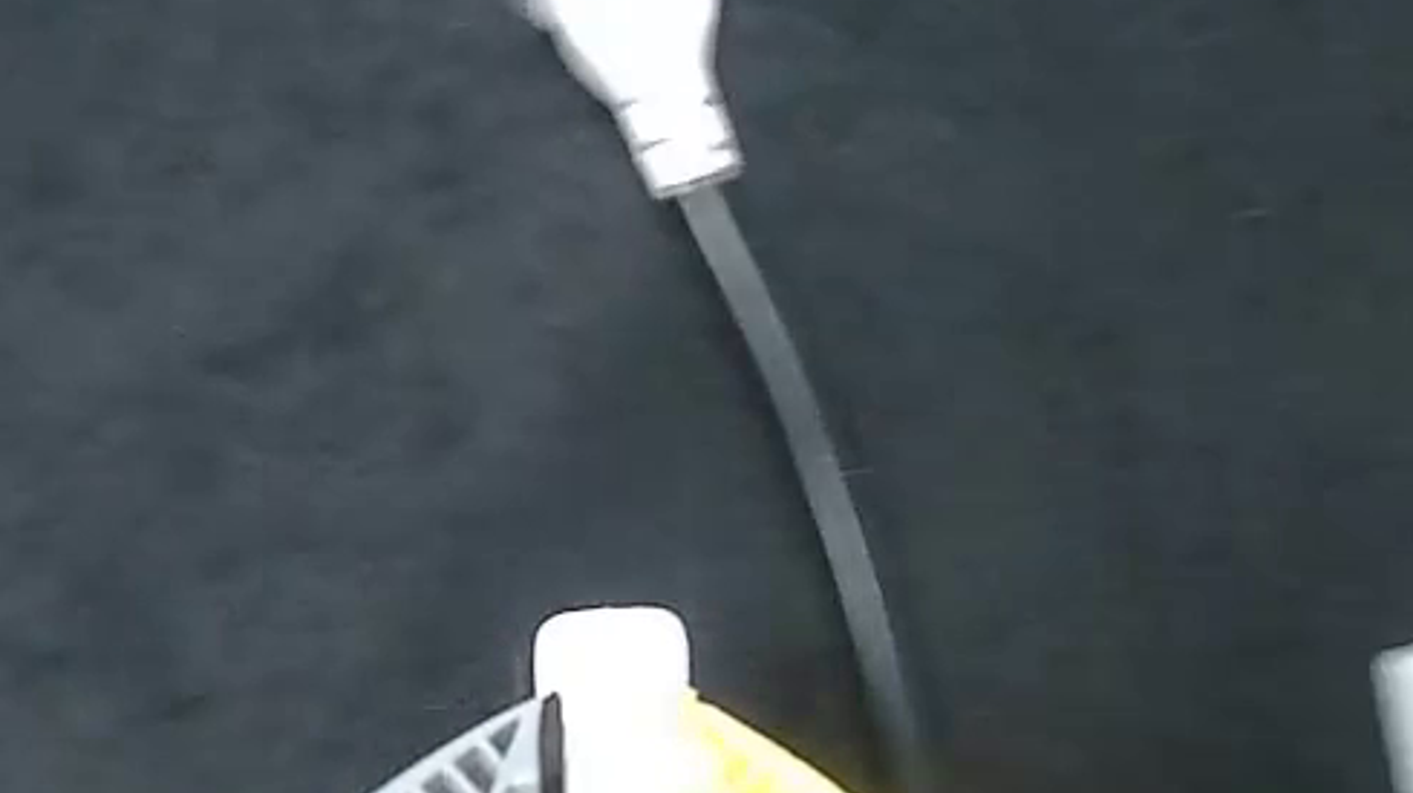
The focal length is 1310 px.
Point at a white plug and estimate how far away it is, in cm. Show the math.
Location: (630, 4)
Edge pixels: (553, 40), (717, 22)
Apparent size = √((717 - 553)² + (40 - 22)²) = 165 px
Physical size ≈ 2.7 cm
Depth = focal length × physical size / apparent size = 1310 × 2.7 / 165 = 21.4 cm
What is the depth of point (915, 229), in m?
0.208
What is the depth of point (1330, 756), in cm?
19.7
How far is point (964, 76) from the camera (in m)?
0.216
